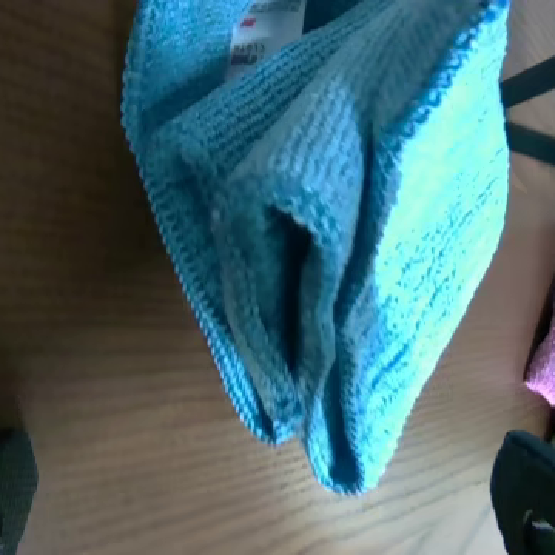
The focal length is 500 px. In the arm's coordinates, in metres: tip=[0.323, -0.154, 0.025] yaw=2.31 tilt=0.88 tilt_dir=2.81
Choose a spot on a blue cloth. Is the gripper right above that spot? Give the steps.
Blue cloth: pixel (322, 162)
Going straight down, the gripper lands at: (140, 408)
Gap right in the picture ≈ -0.001 m
Gap up in the picture ≈ 0.054 m
Picture right, in the arm's axes = (cos(yaw), sin(yaw)) = (cos(2.31), sin(2.31)) = (-0.674, 0.739)
Picture up, in the arm's axes = (-sin(yaw), cos(yaw)) = (-0.739, -0.674)
Move = gap right × picture right + gap up × picture up = -0.001 × (-0.674, 0.739) + 0.054 × (-0.739, -0.674) = (-0.039, -0.037) m
New position = tip + move = (0.323, -0.154) + (-0.039, -0.037) = (0.284, -0.191) m
Length of the move = √((-0.039)² + (-0.037)²) = 0.054 m
Lined up (within 0.02 m)? 0.054 ≥ 0.02, so no
